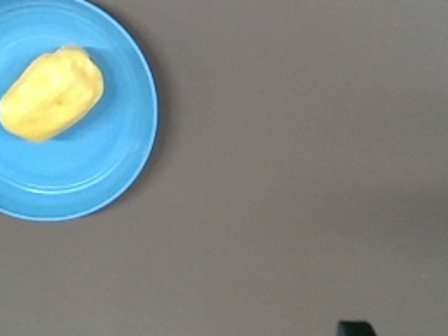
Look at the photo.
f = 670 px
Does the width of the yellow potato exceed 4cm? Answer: Yep.
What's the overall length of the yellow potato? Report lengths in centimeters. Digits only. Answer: 8.5
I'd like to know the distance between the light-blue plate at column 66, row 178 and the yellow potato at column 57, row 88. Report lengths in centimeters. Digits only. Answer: 10.0
